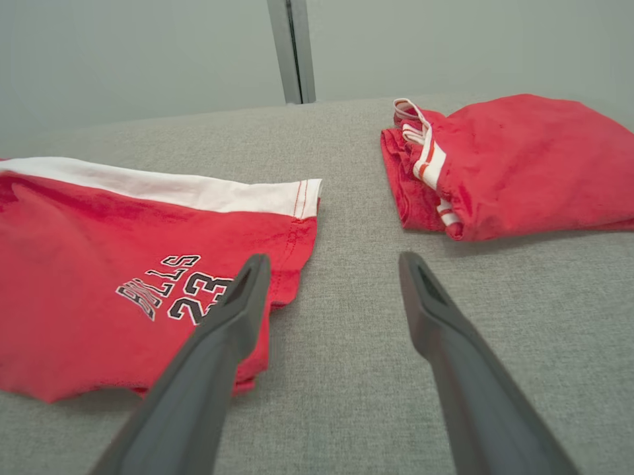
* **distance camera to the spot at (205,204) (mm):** 249
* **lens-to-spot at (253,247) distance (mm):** 223
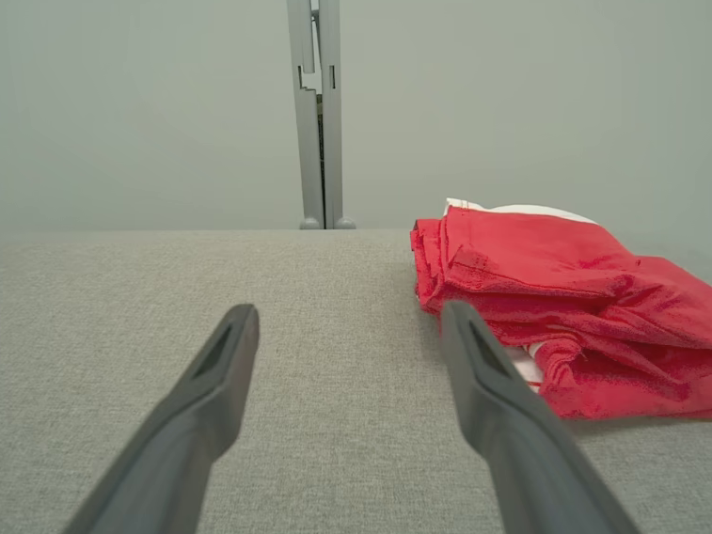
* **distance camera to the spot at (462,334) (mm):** 98
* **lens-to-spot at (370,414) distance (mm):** 269
